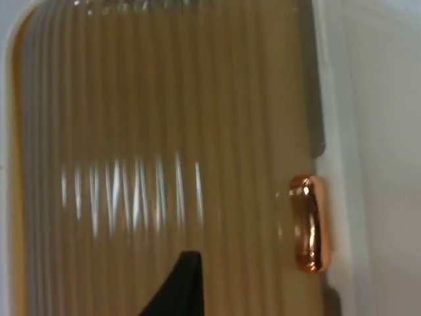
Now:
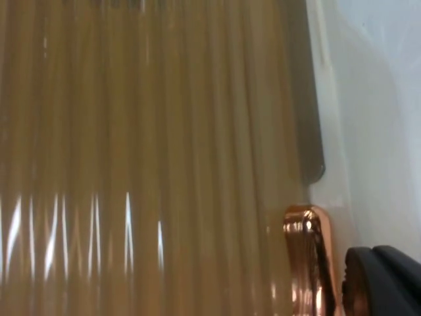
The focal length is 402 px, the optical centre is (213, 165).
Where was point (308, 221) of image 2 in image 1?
[306, 186]
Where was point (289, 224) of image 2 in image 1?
[293, 190]
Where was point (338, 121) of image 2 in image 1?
[334, 107]
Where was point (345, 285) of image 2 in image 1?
on the gripper
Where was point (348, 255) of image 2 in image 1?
on the gripper
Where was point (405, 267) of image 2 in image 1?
on the gripper
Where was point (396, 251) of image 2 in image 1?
on the gripper
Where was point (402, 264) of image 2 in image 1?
on the gripper
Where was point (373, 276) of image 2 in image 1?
on the gripper
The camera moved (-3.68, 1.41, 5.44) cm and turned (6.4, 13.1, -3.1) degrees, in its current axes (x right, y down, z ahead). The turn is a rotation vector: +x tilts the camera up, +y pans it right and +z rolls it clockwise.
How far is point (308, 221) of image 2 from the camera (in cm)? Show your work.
Match in image 1: (306, 186)
Lens distortion: small
Without the rotation = (306, 186) rotated by (-6.4, -13.1, 3.1) degrees = (211, 233)
Disparity in x = 211 - 308 = -97 px
Pixels from centre = 211 - 213 = -2 px
Depth = (focal length * move right - pixels from centre * move ahead) / disparity = (402 * (-3.68) - (-2) * 5.44) / (-97) = (-1479.36 - (-10.88)) / (-97) = -1468.48 / (-97) = 15.1 cm
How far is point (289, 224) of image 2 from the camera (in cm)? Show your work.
Match in image 1: (293, 190)
Lens distortion: small
Without the rotation = (293, 190) rotated by (-6.4, -13.1, 3.1) degrees = (198, 237)
Disparity in x = 198 - 289 = -91 px
Pixels from centre = 198 - 213 = -15 px
Depth = (focal length * move right - pixels from centre * move ahead) / disparity = (402 * (-3.68) - (-15) * 5.44) / (-91) = (-1479.36 - (-81.6)) / (-91) = -1397.76 / (-91) = 15.4 cm
